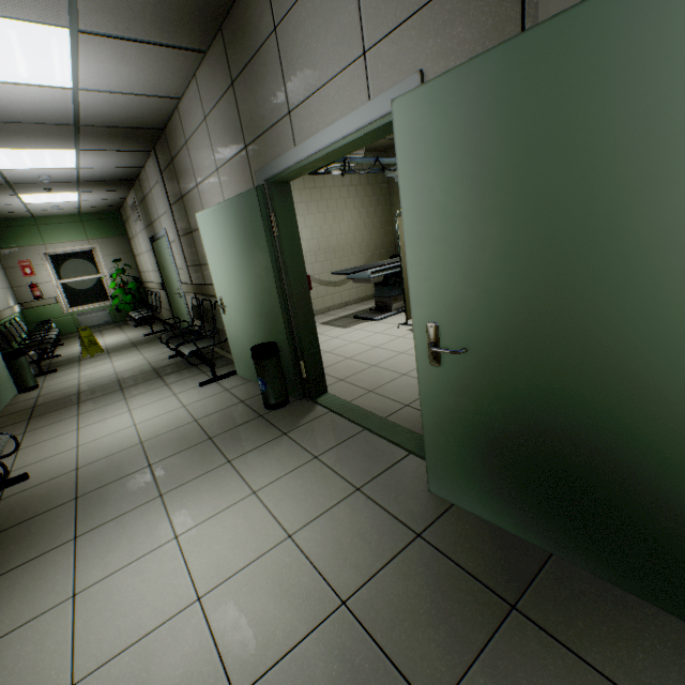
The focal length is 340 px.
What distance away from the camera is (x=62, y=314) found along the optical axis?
383 inches

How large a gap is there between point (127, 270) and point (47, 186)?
4.21 m

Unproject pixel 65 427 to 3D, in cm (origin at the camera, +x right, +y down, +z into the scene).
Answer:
(-309, 95, 382)

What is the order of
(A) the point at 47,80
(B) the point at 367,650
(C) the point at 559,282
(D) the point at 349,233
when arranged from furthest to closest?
(D) the point at 349,233 → (A) the point at 47,80 → (B) the point at 367,650 → (C) the point at 559,282

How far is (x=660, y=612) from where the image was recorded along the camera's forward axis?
1.30m

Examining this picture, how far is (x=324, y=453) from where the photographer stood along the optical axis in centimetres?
261

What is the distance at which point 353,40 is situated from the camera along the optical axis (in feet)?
5.93

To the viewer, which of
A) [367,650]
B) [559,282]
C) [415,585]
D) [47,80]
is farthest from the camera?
[47,80]

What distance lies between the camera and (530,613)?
137cm

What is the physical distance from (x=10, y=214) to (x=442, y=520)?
11.5 metres

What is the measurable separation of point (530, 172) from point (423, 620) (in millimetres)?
1760

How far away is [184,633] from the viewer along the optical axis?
1501mm

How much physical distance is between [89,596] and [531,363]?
240cm

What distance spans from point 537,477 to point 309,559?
1.17 meters

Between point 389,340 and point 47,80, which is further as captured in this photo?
point 389,340

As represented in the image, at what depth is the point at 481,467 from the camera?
1.70m

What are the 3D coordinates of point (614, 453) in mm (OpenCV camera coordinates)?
(986, 401, 1239)

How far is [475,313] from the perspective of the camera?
57.8 inches

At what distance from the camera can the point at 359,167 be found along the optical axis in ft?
25.3

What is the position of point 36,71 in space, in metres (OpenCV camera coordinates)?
(-2.63, -2.34, 2.95)

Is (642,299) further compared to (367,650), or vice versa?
(367,650)

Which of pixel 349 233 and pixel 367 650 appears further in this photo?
pixel 349 233

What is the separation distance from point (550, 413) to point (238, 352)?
11.9 ft
